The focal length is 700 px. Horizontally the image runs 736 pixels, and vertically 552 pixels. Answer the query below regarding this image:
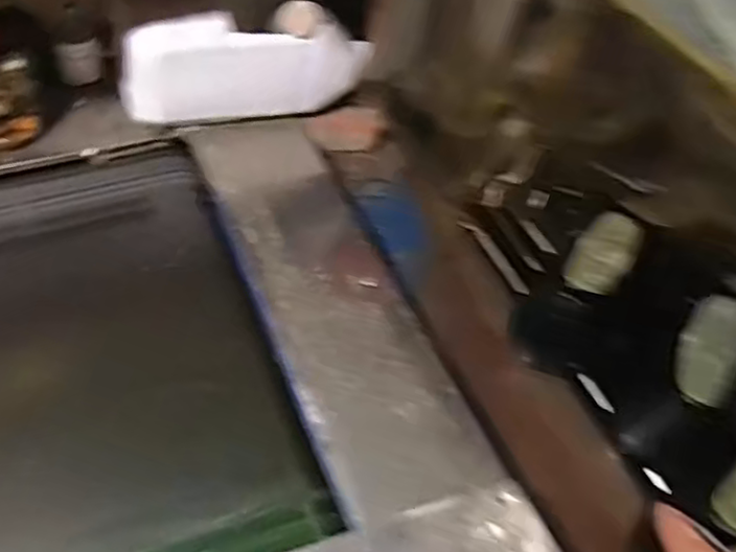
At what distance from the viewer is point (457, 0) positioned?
26.64 inches

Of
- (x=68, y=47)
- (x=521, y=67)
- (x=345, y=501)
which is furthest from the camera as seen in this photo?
(x=68, y=47)

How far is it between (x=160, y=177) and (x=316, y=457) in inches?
14.49

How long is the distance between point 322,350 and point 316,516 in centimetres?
14.0

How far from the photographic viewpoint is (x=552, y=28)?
596mm

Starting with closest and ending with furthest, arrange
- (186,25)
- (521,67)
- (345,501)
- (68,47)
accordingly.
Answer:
(345,501) → (521,67) → (186,25) → (68,47)

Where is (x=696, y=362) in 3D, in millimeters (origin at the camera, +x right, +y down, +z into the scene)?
(275, 71, 664)

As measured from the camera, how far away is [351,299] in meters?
0.671

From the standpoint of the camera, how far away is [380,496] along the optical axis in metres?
0.557

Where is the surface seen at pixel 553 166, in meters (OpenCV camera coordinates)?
(0.206, -0.127, 0.841)

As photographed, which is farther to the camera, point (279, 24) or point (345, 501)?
point (279, 24)

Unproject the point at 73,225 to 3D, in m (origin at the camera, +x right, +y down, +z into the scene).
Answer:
(-0.312, -0.054, 0.705)

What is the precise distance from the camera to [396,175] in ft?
2.860

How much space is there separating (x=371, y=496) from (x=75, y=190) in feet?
1.466

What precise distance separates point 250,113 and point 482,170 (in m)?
0.276

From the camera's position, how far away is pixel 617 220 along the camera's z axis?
0.706m

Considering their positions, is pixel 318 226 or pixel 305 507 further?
pixel 318 226

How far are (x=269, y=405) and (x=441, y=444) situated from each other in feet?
0.477

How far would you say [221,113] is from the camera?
2.603 feet

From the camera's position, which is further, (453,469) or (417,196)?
(417,196)

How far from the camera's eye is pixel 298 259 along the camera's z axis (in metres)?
0.693

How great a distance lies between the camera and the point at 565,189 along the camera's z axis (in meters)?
0.840

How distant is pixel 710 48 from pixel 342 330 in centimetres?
35.0
